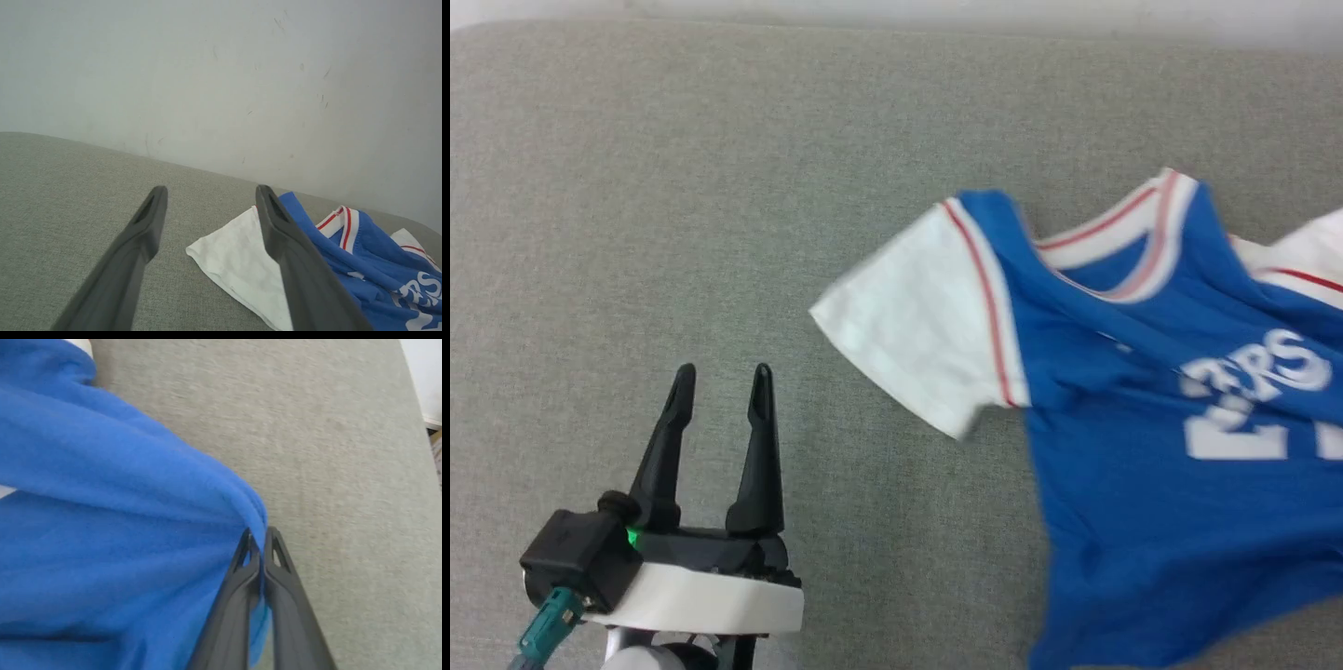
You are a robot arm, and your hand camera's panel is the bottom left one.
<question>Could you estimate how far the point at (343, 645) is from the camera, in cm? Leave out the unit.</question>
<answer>14.5</answer>
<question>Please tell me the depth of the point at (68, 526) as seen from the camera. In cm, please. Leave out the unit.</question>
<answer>12.9</answer>
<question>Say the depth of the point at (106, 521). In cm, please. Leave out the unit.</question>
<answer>13.2</answer>
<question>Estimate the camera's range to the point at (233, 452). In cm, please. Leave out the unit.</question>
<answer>17.2</answer>
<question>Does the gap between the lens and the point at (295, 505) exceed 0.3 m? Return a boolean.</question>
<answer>False</answer>
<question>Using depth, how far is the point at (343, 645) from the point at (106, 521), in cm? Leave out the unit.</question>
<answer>15.6</answer>
